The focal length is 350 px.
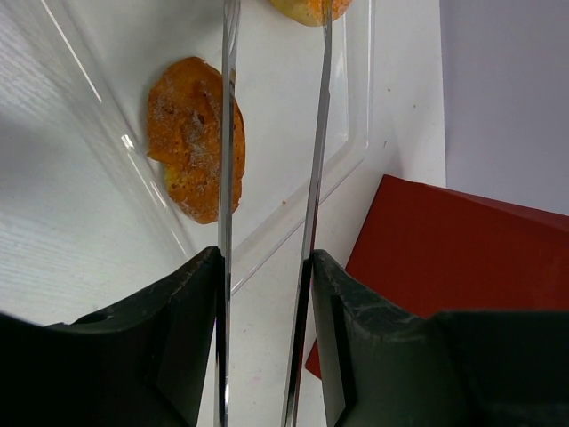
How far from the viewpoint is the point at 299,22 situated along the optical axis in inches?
9.46

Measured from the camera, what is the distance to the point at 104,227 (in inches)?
7.80

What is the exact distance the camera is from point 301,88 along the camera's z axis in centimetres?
28.6

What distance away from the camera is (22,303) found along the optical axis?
0.586ft

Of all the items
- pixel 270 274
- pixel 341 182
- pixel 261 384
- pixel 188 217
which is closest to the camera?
pixel 188 217

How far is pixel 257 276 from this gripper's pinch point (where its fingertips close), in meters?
0.196

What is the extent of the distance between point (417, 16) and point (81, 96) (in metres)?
0.384

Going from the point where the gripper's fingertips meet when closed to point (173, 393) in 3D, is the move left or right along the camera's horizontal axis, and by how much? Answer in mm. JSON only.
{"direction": "left", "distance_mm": 21}

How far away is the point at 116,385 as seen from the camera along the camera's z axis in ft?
0.198

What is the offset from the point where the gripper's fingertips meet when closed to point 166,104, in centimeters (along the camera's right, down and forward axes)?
(-5.3, -7.6, 3.4)

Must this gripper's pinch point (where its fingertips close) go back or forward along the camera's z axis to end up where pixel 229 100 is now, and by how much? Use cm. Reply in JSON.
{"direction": "forward", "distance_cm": 4.5}

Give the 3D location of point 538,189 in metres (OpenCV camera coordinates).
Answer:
(0.500, -0.053, 0.662)

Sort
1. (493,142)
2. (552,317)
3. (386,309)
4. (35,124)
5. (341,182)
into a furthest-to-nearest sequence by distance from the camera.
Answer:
(493,142), (341,182), (35,124), (386,309), (552,317)

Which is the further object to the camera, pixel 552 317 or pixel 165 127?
pixel 165 127

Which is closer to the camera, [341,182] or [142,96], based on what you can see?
[142,96]

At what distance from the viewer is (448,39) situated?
47.4 centimetres

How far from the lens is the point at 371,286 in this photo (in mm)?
487

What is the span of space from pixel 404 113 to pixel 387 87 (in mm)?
79

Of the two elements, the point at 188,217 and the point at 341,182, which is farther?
the point at 341,182

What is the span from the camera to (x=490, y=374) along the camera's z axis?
31 millimetres

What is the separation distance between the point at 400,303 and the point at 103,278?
0.374 m

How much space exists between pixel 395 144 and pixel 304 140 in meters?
0.223

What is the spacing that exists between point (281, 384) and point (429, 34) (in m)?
0.509

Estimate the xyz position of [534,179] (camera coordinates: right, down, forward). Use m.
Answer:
(0.477, -0.070, 0.640)

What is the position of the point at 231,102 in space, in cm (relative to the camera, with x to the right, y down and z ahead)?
(-2.6, -6.4, 19.5)

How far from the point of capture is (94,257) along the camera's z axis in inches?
7.88

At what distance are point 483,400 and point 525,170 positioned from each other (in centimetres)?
75.1
